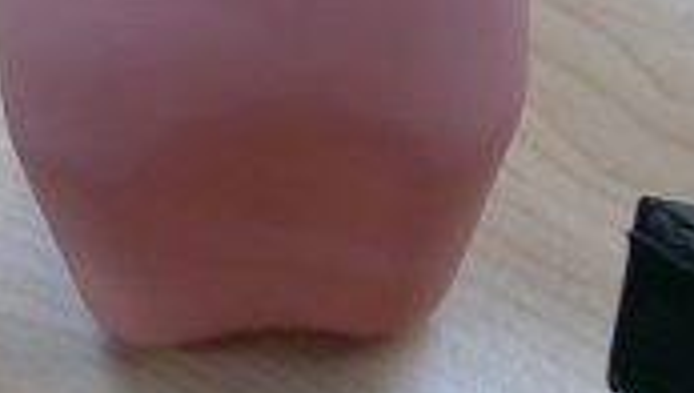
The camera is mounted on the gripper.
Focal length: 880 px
quick q: the surface at 439,58 under 4 cm from the cam? Yes or no? -> No
Estimate the camera's range to the pink bottle at 258,26. -> Around 9 cm
Would you say the surface at 170,270 is behind the surface at 355,54, depth-wise, from the camera's view? Yes or no? -> Yes
Give the depth of the surface at 294,38 relative to the camera. -> Around 9 cm
Depth estimate for the surface at 134,98, please. -> Around 10 cm
